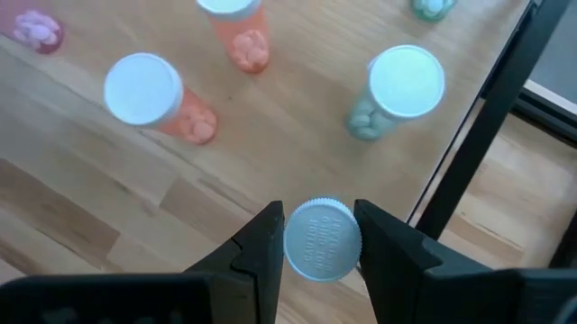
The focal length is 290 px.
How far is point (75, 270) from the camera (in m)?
0.30
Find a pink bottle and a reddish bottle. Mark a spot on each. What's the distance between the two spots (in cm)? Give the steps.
Pink bottle: at (235, 14), depth ≈ 10.5 cm
Reddish bottle: at (151, 103), depth ≈ 10.2 cm
Difference across the image ≈ 4.4 cm
Depth difference = 10.5 - 10.2 = 0.3 cm
Distance = sqrt(difference across the image^2 + depth difference^2) = sqrt(4.4^2 + 0.3^2) = 4.4 cm
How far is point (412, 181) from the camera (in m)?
0.16
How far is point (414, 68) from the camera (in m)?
0.10
